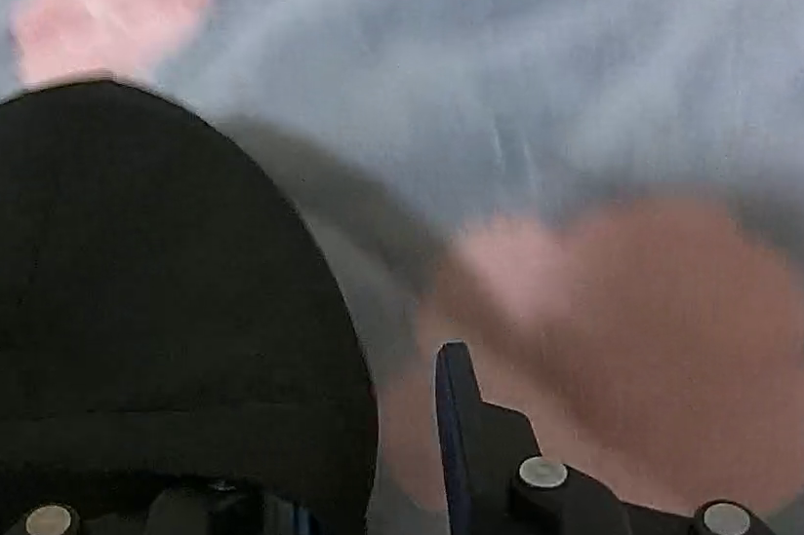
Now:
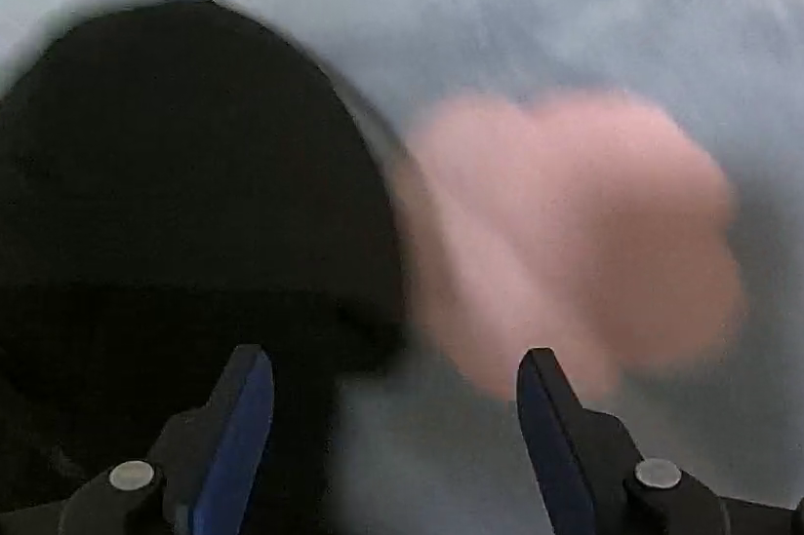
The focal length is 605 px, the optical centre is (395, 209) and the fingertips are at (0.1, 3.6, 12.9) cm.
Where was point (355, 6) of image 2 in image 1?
[344, 123]
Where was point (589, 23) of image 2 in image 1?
[610, 109]
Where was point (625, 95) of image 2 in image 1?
[664, 194]
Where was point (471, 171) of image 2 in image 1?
[497, 308]
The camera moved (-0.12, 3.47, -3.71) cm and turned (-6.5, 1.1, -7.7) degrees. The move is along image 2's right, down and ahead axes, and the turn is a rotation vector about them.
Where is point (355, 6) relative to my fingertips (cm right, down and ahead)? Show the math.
Same point in image 1: (344, 123)
Lens distortion: too large to triangulate
Estimated depth ≈ 32.2 cm
Right of the camera ≈ -2.2 cm
Down from the camera ≈ -11.3 cm
From the fingertips = (right, down, depth) − fingertips = (-2.2, -11.3, 32.2) − (0.1, 3.6, 12.9) = (-2.3, -14.9, 19.3) cm
Would closing now pinch that exact spot? no
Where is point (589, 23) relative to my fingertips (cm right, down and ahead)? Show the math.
Same point in image 1: (610, 109)
Lens distortion: too large to triangulate
Estimated depth ≈ 27.3 cm
Right of the camera ≈ 9.4 cm
Down from the camera ≈ -9.0 cm
From the fingertips = (right, down, depth) − fingertips = (9.4, -9.0, 27.3) − (0.1, 3.6, 12.9) = (9.3, -12.6, 14.4) cm
Would closing now pinch that exact spot? no
